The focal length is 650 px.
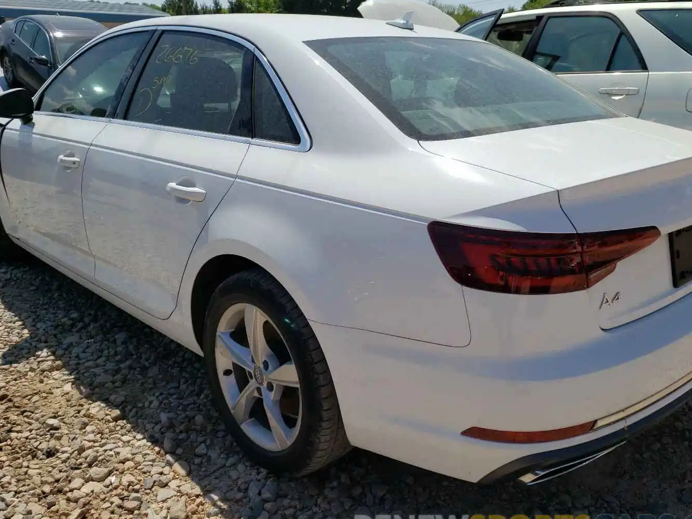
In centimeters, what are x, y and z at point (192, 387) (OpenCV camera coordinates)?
(-71, 60, 307)

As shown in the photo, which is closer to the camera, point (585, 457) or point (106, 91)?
point (585, 457)

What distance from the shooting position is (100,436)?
2691 millimetres

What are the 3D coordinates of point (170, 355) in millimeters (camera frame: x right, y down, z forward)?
(-895, 491, 3367)

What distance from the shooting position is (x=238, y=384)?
8.22ft

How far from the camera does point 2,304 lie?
3934 mm

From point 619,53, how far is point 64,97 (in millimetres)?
3804

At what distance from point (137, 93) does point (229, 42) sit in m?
0.66

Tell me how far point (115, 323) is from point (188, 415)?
1093 millimetres

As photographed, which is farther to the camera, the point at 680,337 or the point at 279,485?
the point at 279,485

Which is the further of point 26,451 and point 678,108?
point 678,108

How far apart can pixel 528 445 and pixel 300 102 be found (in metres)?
1.30

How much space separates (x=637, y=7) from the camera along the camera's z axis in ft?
15.8

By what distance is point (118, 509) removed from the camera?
2.30m

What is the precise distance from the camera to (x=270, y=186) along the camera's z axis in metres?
2.12

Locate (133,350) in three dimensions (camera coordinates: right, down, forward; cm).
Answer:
(-110, 47, 341)

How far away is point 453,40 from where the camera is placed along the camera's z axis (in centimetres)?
287

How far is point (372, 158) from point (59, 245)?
7.42 ft

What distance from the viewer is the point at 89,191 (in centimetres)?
305

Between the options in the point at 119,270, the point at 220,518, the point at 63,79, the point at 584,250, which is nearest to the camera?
the point at 584,250

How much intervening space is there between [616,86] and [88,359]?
12.9 ft

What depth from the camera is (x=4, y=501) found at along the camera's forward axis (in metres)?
2.33

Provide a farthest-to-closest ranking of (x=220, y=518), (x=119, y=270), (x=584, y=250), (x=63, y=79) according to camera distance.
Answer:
(x=63, y=79)
(x=119, y=270)
(x=220, y=518)
(x=584, y=250)
